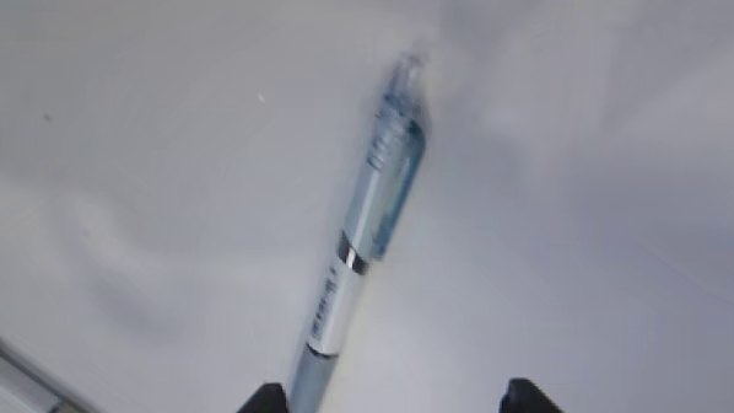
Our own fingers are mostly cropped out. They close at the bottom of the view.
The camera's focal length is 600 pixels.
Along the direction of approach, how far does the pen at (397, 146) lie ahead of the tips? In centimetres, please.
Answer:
Close to 7.1 centimetres.
